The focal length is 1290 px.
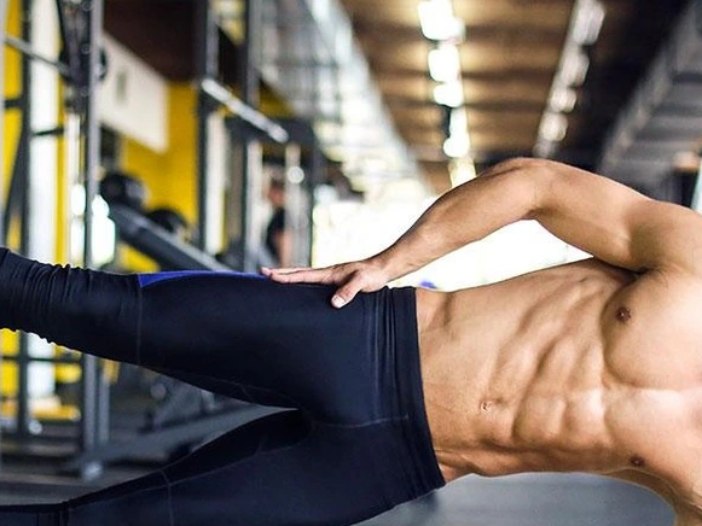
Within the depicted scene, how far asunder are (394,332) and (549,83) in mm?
12249

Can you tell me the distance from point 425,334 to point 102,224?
418 inches

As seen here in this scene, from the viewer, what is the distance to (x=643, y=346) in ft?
6.75

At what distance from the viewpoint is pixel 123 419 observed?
8075mm

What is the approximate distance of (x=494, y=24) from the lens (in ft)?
36.6

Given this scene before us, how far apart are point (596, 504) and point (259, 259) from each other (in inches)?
103

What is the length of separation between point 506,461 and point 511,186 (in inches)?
18.3

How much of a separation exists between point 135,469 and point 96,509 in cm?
317

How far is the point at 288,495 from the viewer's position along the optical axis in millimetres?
2116

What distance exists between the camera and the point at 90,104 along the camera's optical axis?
192 inches

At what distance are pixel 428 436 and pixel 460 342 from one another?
6.5 inches

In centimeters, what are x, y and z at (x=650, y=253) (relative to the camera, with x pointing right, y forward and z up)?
(49, 213, 1)

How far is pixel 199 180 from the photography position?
6.02 metres

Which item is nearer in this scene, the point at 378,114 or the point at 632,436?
the point at 632,436

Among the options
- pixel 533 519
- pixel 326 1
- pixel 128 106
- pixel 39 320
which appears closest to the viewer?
pixel 39 320

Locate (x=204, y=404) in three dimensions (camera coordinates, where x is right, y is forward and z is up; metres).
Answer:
(-0.60, 5.28, -0.58)

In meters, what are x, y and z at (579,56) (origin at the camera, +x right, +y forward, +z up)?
(2.15, 12.32, 1.95)

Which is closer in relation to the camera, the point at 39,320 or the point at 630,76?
the point at 39,320

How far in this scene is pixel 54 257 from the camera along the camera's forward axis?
9.55 meters

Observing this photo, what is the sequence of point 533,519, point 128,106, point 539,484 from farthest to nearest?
point 128,106
point 539,484
point 533,519

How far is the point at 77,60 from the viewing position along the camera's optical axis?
509 centimetres

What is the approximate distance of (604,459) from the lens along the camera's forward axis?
7.00 feet

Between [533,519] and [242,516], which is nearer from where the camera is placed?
[242,516]
